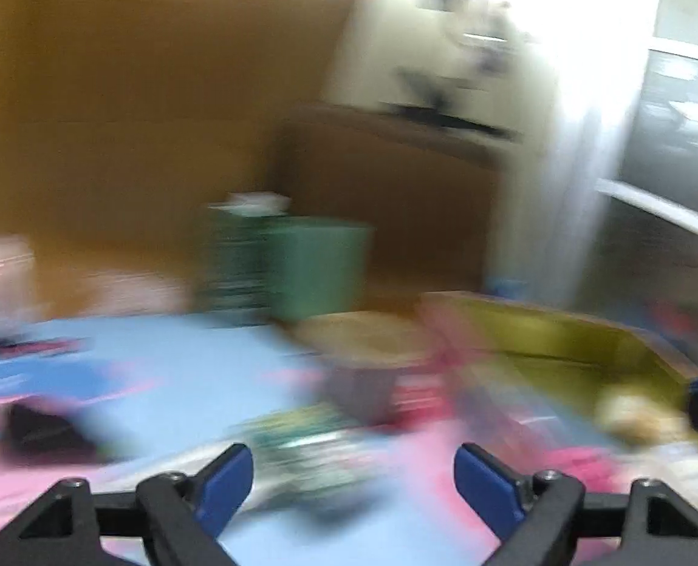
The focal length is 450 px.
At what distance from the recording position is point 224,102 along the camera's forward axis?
1.419ft

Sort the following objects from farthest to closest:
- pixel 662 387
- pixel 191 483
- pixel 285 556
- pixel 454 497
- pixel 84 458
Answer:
pixel 662 387, pixel 454 497, pixel 84 458, pixel 285 556, pixel 191 483

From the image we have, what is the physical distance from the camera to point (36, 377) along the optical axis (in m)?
0.280

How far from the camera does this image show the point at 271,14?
40.4cm

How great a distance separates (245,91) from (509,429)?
0.401 metres

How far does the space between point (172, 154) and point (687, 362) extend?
0.742 m

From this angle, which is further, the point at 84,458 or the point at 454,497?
the point at 454,497

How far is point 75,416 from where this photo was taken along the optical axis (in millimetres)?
250

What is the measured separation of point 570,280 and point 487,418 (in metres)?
0.548

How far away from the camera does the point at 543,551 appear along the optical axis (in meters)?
0.060

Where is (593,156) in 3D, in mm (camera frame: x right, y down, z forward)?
(412, -231, 676)

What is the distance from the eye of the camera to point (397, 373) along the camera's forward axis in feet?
1.023

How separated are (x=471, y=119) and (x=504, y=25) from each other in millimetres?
148

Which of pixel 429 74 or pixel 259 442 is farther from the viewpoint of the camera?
pixel 429 74

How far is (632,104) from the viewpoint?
0.612m

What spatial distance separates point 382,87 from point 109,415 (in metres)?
0.456

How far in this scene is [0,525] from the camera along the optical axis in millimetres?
156

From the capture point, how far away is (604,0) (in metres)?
0.586

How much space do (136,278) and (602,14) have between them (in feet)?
2.710

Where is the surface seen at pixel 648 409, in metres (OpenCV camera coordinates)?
(0.312, 0.121, 0.382)

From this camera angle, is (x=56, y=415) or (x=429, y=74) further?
(x=429, y=74)

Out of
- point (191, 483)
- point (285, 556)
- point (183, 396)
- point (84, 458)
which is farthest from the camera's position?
point (183, 396)

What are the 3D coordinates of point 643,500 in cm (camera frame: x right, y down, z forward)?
(6.3, 4.4, 7.3)
